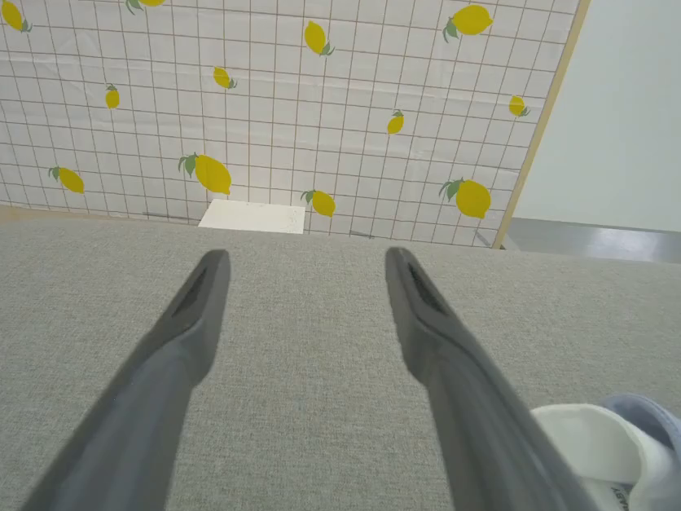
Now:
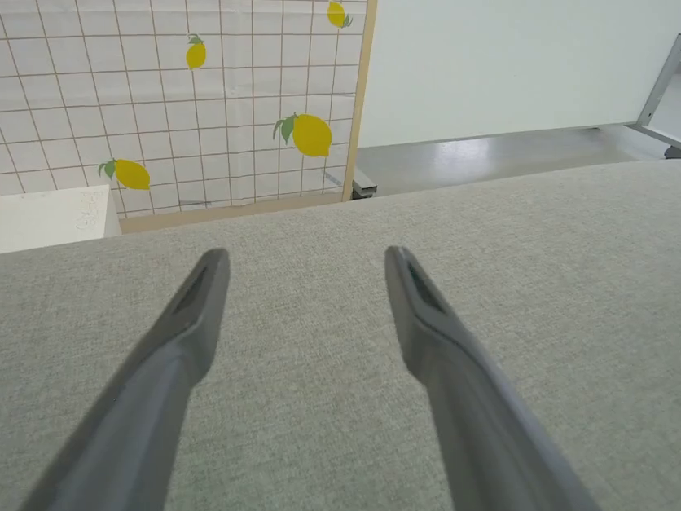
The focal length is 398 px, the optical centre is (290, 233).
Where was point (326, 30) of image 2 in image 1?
[504, 117]
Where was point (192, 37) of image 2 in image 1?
[396, 111]
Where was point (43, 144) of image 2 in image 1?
[272, 171]
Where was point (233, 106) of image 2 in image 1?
[413, 165]
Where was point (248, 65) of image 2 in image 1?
[433, 136]
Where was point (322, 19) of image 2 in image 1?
[503, 108]
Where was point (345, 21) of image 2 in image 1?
[523, 112]
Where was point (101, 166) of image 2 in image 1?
[304, 193]
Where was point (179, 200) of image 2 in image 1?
[350, 230]
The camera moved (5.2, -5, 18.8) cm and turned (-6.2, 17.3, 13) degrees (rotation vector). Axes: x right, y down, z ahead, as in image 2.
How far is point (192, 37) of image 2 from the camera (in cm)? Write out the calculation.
Same point in image 1: (396, 111)
Lens distortion: small
Corrected for the turn = (396, 111) rotated by (6.2, -17.3, -13) degrees = (241, 58)
Disparity in x = 241 - 192 = 49 px
Pixels from centre = 241 - 290 = -49 px
Depth = (focal length * move right - pixels from centre * move ahead) / disparity = (398 * 5.2 - (-49) * 18.8) / 49 = (2069.6 - (-921.2)) / 49 = 2990.8 / 49 = 61.0 cm
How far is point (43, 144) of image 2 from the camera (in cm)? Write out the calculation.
Same point in image 1: (272, 171)
Lens distortion: small
Corrected for the turn = (272, 171) rotated by (6.2, -17.3, -13) degrees = (125, 141)
Disparity in x = 125 - 43 = 82 px
Pixels from centre = 125 - 290 = -165 px
Depth = (focal length * move right - pixels from centre * move ahead) / disparity = (398 * 5.2 - (-165) * 18.8) / 82 = (2069.6 - (-3102)) / 82 = 5171.6 / 82 = 63.1 cm
